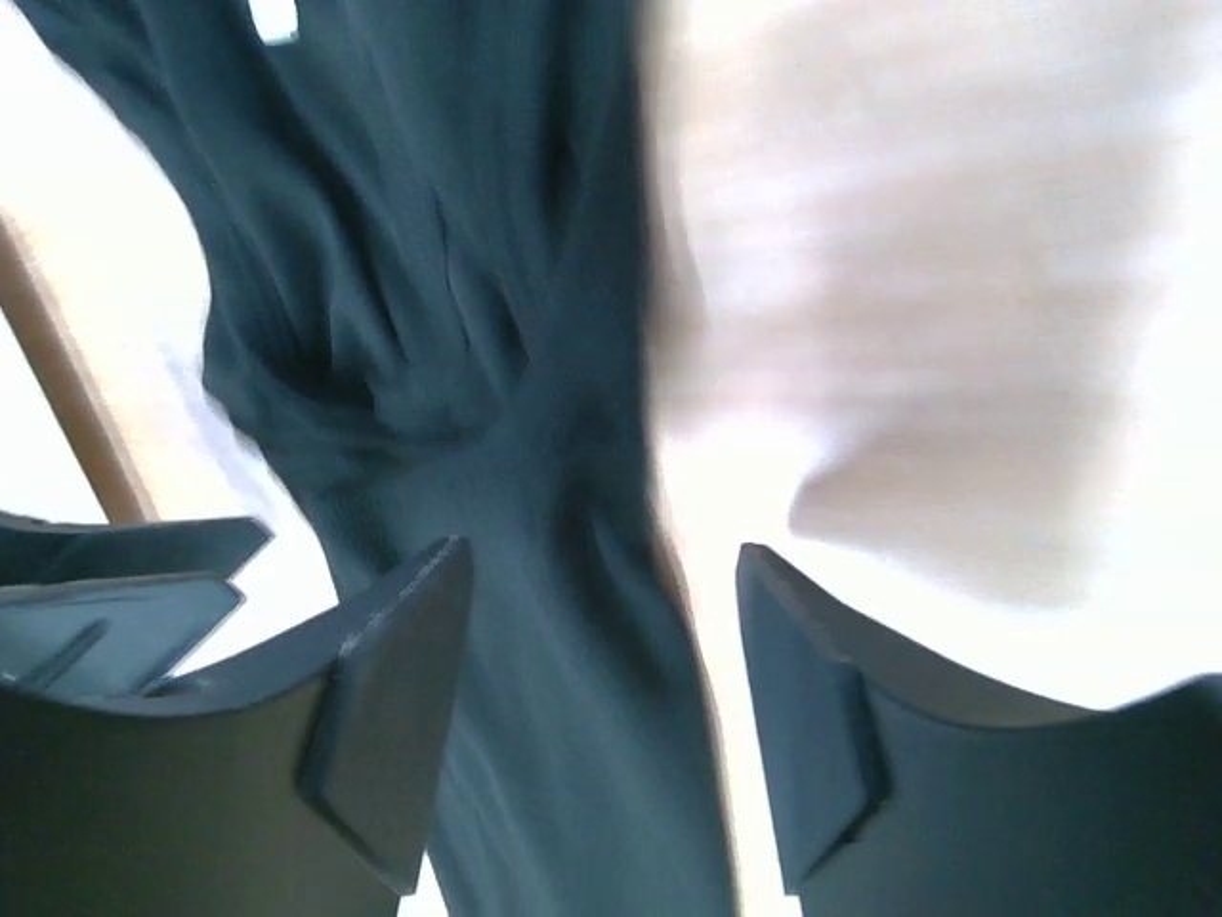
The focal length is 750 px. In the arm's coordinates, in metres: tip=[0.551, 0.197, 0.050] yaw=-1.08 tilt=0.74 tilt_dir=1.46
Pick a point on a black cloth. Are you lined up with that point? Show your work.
Black cloth: pixel (405, 180)
Where the gripper would land if lowered vertically: (669, 497)
Offset right in the image ~ -0.073 m
Offset up in the image ~ 0.061 m
Image right, in the arm's axes = (cos(yaw), sin(yaw)) = (cos(-1.08), sin(-1.08)) = (0.471, -0.882)
Image up, in the arm's axes = (-sin(yaw), cos(yaw)) = (0.882, 0.471)
Move = offset right * image right + offset up * image up = -0.073 * (0.471, -0.882) + 0.061 * (0.882, 0.471) = (0.019, 0.093) m
New position = tip + move = (0.551, 0.197) + (0.019, 0.093) = (0.570, 0.290) m
Length of the move = sqrt(0.019**2 + 0.093**2) = 0.095 m
Lined up (within 0.02 m)? 0.095 >= 0.02, so no
